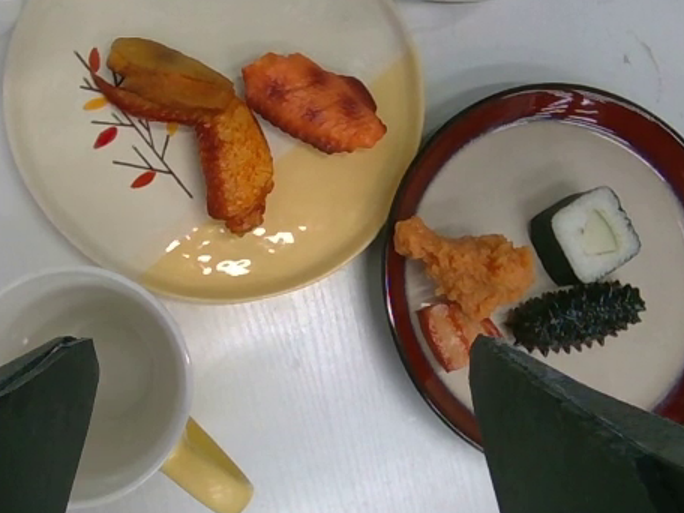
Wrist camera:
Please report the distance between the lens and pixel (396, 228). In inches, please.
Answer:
roughly 13 inches
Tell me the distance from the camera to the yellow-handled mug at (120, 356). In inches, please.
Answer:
roughly 9 inches
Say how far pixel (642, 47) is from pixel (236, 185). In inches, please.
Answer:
roughly 10 inches
